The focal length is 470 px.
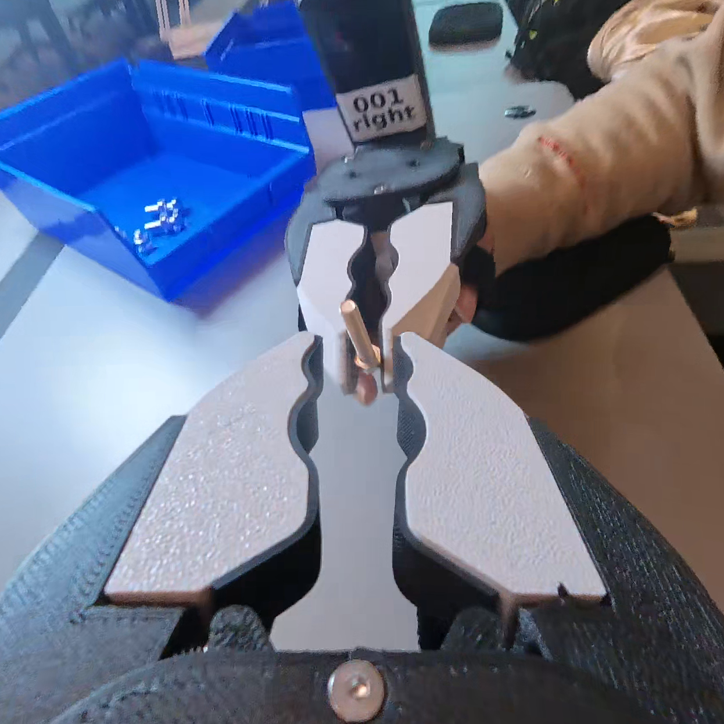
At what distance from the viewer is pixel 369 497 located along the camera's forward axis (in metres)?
0.277

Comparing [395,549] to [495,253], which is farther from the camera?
[495,253]

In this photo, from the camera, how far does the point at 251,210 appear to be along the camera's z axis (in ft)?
1.418

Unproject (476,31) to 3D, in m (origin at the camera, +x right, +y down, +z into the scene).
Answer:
(0.195, -0.563, 0.814)

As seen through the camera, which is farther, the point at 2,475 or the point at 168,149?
the point at 168,149

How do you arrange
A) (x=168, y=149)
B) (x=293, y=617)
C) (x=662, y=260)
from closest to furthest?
(x=293, y=617) → (x=662, y=260) → (x=168, y=149)

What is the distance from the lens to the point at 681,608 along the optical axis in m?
0.061

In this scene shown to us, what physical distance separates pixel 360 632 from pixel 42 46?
4673mm

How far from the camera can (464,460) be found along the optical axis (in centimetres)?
8.4

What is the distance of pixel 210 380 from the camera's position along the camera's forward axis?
1.161 ft

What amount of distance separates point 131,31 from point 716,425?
478.8 centimetres

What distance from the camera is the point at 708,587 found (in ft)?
0.740

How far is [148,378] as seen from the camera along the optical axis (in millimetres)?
363

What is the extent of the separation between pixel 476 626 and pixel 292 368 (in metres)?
0.068

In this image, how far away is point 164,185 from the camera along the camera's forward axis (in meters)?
0.557

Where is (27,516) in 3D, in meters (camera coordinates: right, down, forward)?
(-0.214, 0.099, 0.297)

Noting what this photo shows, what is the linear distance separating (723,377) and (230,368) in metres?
0.336
